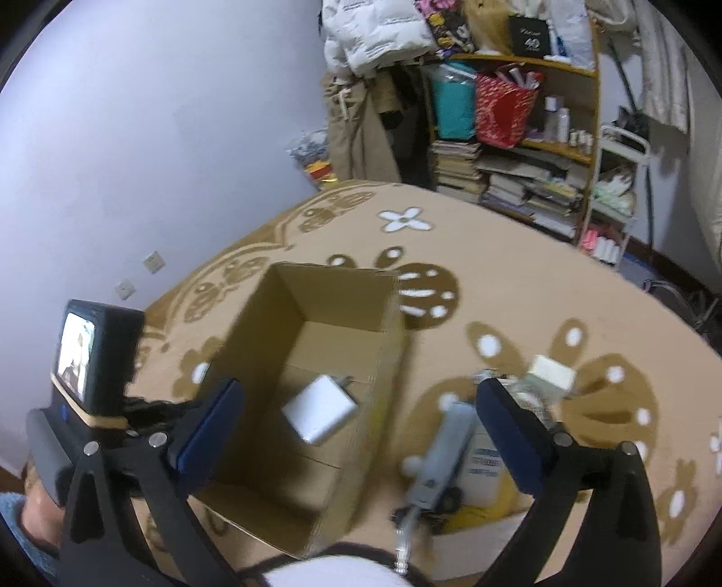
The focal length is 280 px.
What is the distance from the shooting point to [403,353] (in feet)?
1.037

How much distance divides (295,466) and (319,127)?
1.457 metres

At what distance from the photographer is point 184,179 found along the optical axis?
0.977 m

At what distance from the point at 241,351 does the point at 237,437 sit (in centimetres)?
9.4

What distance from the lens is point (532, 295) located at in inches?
12.75

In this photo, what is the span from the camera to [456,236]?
0.432m

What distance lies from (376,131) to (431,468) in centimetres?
122.2

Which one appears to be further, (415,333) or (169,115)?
(169,115)

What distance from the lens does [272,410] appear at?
0.967ft

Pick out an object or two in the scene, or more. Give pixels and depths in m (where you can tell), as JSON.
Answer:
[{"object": "wooden bookshelf", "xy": [543, 146], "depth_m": 0.715}, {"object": "red patterned bag", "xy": [503, 110], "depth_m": 0.663}, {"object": "white charger", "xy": [319, 410], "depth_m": 0.262}, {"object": "clutter", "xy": [451, 456], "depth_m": 0.212}, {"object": "teal bag", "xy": [454, 108], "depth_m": 0.803}, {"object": "cardboard box", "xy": [388, 361]}]

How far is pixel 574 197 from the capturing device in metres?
0.755

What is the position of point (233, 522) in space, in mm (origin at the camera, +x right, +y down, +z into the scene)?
(-91, 161, 138)

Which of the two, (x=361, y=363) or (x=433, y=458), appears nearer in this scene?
(x=433, y=458)

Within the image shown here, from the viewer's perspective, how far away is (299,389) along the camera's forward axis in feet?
1.011

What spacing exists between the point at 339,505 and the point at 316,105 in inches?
60.09

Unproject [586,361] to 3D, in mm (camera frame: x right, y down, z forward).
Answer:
(270, 72, 243)

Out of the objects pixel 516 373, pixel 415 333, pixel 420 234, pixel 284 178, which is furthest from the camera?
pixel 284 178

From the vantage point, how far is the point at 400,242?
444mm
